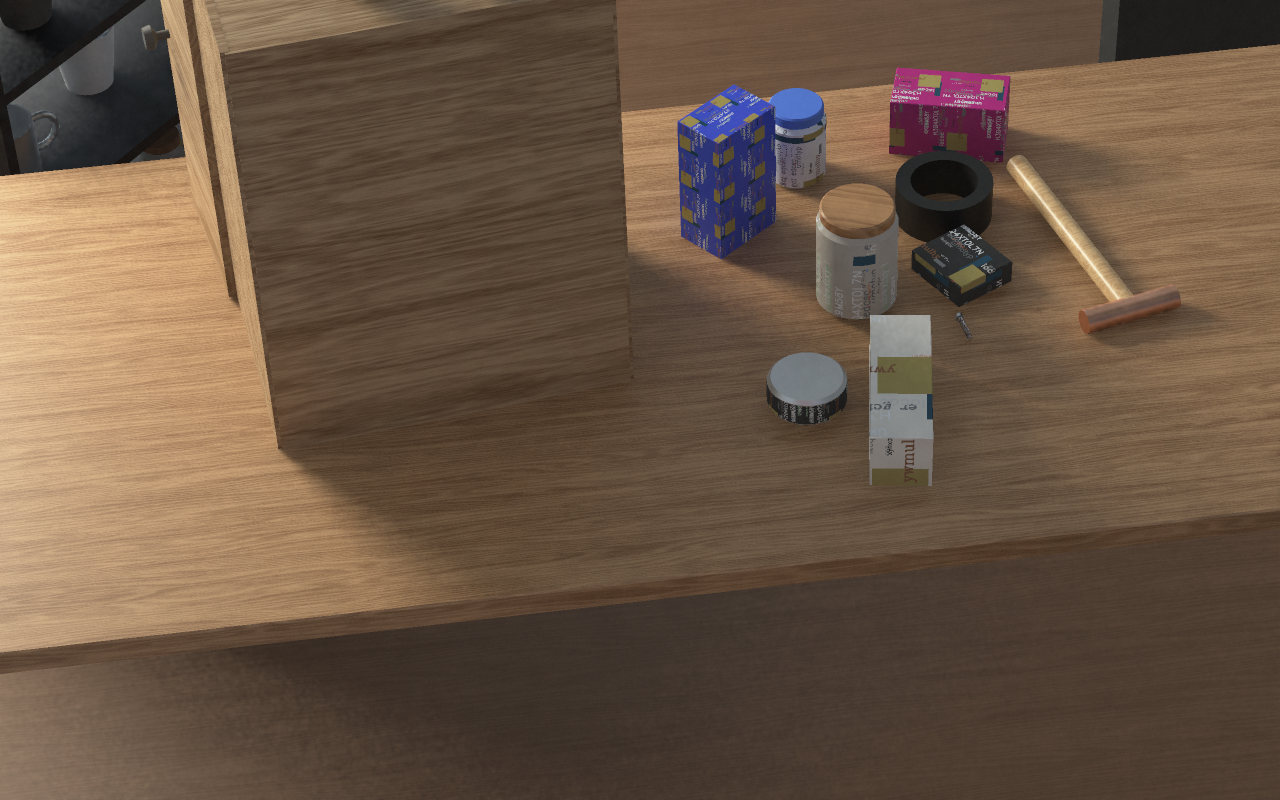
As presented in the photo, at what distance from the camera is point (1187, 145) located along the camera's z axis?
3747 millimetres

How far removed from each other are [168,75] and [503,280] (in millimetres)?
1090

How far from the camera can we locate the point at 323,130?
3157 millimetres

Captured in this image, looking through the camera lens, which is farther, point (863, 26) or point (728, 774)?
point (863, 26)

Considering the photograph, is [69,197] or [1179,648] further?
[1179,648]

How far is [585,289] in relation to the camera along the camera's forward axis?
3374 mm

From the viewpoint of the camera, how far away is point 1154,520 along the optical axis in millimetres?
3286

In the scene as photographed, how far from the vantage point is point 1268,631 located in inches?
170.09

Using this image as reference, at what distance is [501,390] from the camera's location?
3.435m

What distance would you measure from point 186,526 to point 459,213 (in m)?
0.431

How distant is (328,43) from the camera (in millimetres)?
3093

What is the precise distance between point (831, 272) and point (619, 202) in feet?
0.988

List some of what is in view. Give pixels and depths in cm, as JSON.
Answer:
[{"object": "box", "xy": [949, 113], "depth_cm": 370.0}, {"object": "can", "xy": [806, 388], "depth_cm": 340.2}]

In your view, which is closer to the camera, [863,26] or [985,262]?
[985,262]

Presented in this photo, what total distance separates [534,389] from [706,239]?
30.6 cm

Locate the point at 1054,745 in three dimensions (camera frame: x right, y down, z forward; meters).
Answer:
(0.535, 0.446, 4.182)

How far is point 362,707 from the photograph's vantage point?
427.4cm

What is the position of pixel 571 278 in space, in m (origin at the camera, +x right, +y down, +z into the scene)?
(-0.071, -0.126, 3.360)
